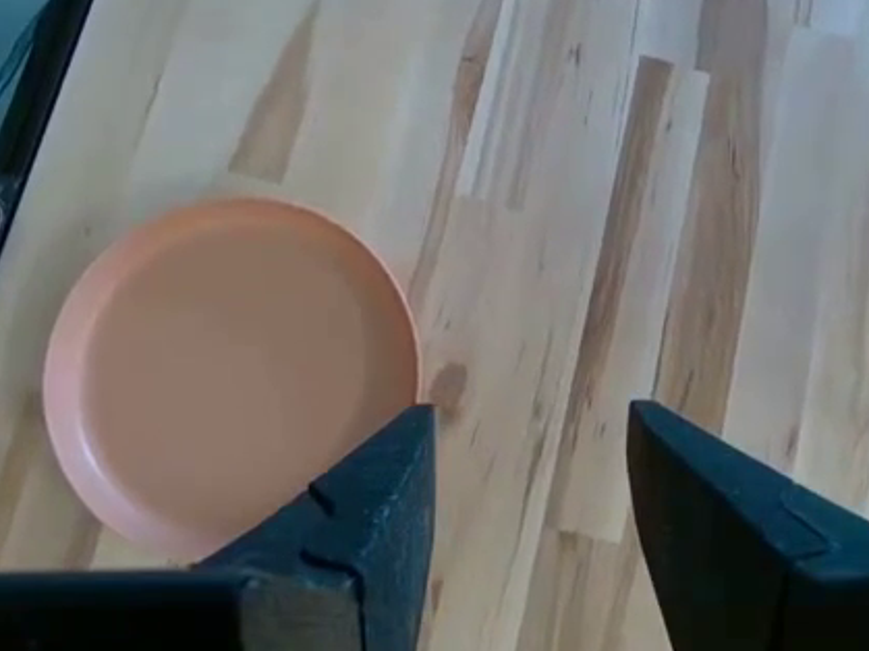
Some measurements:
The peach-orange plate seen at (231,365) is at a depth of 357mm.
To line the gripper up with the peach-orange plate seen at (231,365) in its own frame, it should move 140mm to the left and 94mm down.
